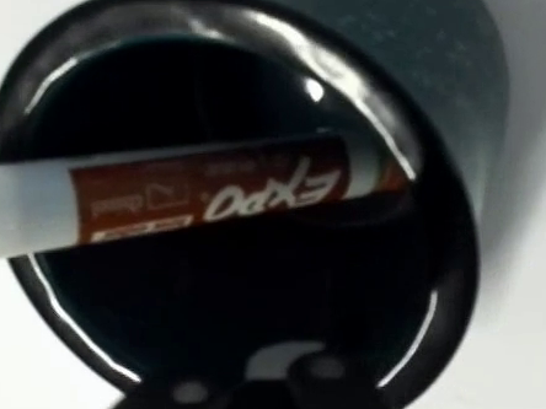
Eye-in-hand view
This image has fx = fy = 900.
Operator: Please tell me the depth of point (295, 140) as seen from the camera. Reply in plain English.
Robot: The estimated depth of point (295, 140) from the camera is 20.4 centimetres.
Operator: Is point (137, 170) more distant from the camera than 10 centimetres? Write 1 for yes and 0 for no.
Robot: 1
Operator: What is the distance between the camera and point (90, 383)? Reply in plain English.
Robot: The camera depth at point (90, 383) is 35.1 centimetres.
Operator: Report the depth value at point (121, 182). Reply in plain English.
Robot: The camera sees point (121, 182) at a depth of 18.0 centimetres.
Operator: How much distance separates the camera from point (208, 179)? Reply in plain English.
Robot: From the viewpoint of this photo, point (208, 179) is 18.9 centimetres away.
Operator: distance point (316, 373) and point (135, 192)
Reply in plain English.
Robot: In the real scene, point (316, 373) and point (135, 192) are separated by 7.2 centimetres, point to point.
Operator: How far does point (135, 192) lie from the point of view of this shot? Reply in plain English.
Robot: Judging by eye, point (135, 192) is 18.2 centimetres from the camera.
